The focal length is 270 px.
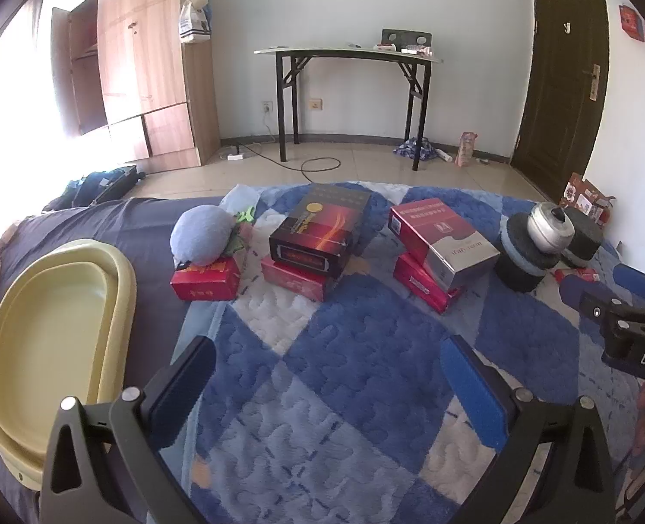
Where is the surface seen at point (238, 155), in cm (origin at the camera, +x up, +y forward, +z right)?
(68.3, 154.1, -53.7)

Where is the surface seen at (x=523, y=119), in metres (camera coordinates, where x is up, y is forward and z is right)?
(1.168, 1.445, 1.621)

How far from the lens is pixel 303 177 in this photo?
1346mm

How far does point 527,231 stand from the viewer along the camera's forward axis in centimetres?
17.5

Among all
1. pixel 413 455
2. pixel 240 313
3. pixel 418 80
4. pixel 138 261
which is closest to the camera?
pixel 413 455

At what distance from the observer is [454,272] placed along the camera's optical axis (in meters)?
0.15

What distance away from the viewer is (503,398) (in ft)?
0.20

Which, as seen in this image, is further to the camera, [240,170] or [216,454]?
[240,170]

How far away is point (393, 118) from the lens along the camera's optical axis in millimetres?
1629

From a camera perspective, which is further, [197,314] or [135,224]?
[135,224]

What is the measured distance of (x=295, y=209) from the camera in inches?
7.70

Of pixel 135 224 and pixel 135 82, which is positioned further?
pixel 135 82

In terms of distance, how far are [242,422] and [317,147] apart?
1.75m

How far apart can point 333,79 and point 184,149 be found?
1047mm

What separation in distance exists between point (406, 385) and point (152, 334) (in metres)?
0.19

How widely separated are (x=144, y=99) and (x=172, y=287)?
156.5 centimetres

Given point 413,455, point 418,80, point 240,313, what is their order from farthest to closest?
point 418,80, point 240,313, point 413,455

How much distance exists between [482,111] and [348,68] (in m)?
1.06

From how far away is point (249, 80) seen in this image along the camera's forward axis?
1.41 meters

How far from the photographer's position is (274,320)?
0.18 meters

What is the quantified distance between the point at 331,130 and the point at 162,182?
3.848 feet

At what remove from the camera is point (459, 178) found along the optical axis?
57.64 inches

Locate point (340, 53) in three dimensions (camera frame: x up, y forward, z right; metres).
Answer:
(1.108, 1.088, 0.091)
